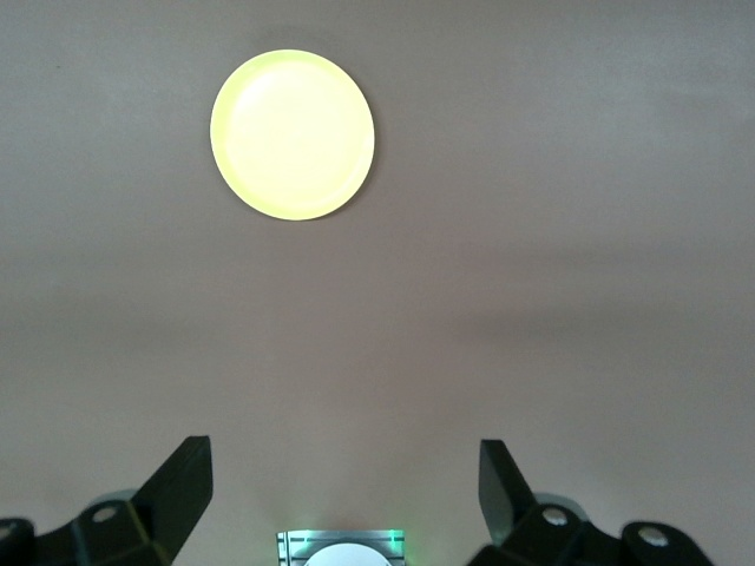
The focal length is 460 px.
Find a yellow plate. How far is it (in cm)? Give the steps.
Position in the image: (291, 129)
Edges: (291, 50), (291, 219)
Size in the image = 219 − 50 = 169 px
Actual size ≈ 18.6 cm
Distance = focal length × actual size ÷ size in the image = 460 × 18.6 ÷ 169 = 50.6 cm
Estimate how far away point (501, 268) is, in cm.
58.0
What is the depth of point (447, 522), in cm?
68.9
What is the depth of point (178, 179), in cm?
54.1
